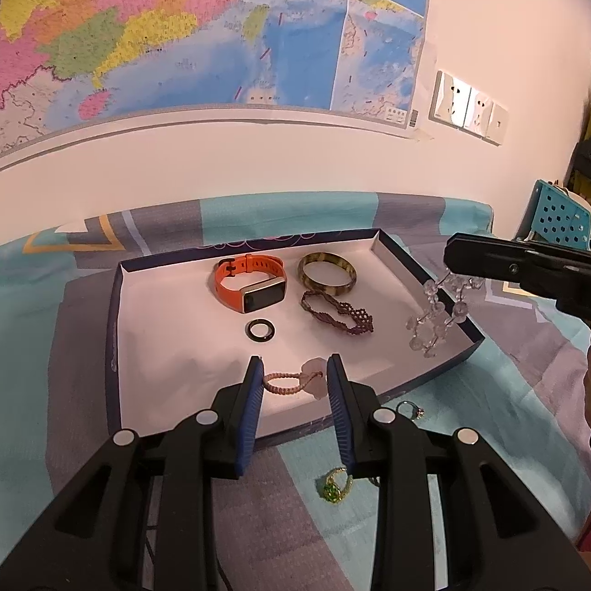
breadth of the orange watch: 63 mm
est. distance the box near (176, 346) to the orange watch near (255, 296): 77 mm
camera depth of the box: 205 mm
